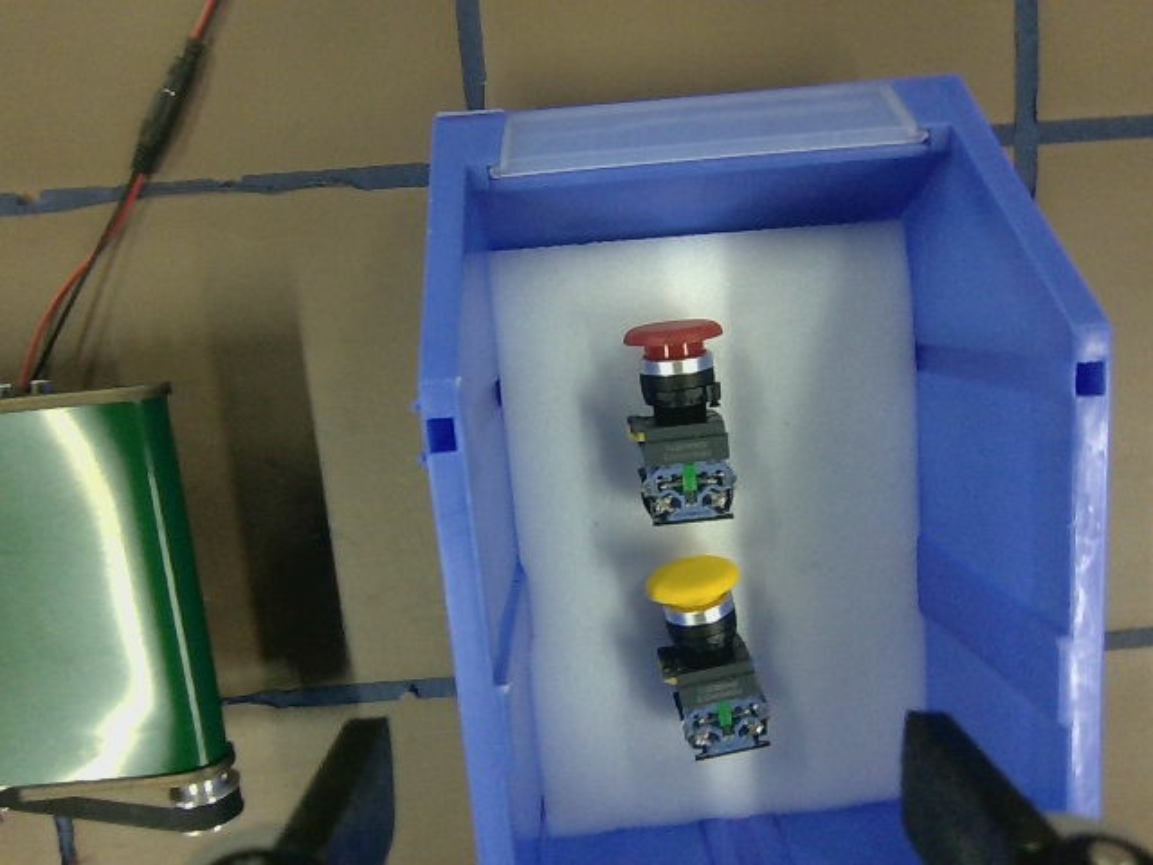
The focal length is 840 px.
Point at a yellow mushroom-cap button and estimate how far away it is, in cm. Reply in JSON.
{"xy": [690, 584], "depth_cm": 34.1}
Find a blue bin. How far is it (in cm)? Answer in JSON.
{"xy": [1011, 332], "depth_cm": 27.9}
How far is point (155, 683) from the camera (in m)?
0.328
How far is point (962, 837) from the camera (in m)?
0.122
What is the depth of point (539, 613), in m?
0.368
